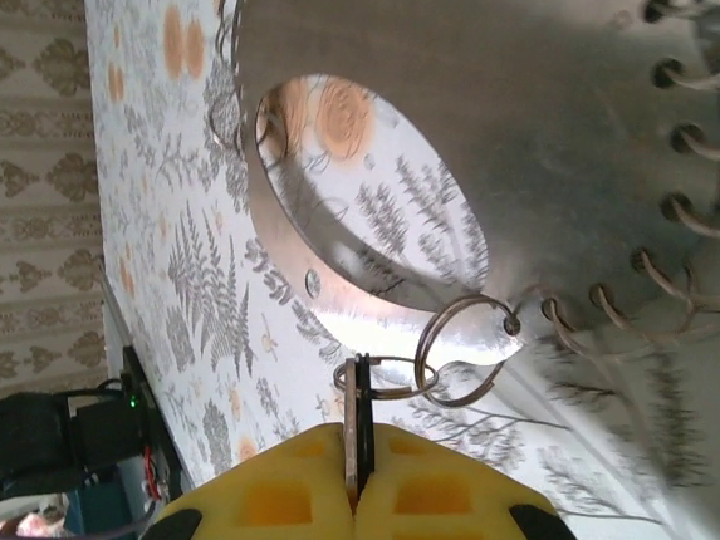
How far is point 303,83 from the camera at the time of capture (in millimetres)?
166

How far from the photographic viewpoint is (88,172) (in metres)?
0.663

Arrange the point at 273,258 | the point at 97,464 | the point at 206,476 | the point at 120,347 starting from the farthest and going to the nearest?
the point at 120,347
the point at 97,464
the point at 206,476
the point at 273,258

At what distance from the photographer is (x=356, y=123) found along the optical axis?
0.474 feet

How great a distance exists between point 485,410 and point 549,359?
24 mm

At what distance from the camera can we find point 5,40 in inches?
21.81

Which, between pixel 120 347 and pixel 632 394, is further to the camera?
pixel 120 347

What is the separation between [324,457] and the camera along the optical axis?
0.077 meters

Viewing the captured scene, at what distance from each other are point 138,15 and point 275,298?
0.867 feet

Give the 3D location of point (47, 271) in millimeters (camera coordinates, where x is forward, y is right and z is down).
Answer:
(687, -449, 3)

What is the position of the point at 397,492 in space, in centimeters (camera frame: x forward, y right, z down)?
(6.8, 0.5, 3.1)

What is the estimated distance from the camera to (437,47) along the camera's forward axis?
4.37 inches

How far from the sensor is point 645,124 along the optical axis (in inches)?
3.13

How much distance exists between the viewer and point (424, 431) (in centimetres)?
13.7

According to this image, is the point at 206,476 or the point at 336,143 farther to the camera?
the point at 206,476

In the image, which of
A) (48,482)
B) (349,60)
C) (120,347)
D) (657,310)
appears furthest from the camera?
(120,347)

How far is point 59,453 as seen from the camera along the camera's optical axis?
0.422m

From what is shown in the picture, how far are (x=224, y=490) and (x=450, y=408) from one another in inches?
2.83

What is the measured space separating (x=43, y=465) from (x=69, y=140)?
422 millimetres

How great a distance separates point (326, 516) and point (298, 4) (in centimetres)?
15.0

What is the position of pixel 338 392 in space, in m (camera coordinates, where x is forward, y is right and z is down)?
(0.175, -0.008, 0.043)

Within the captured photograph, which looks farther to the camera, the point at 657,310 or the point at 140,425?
the point at 140,425
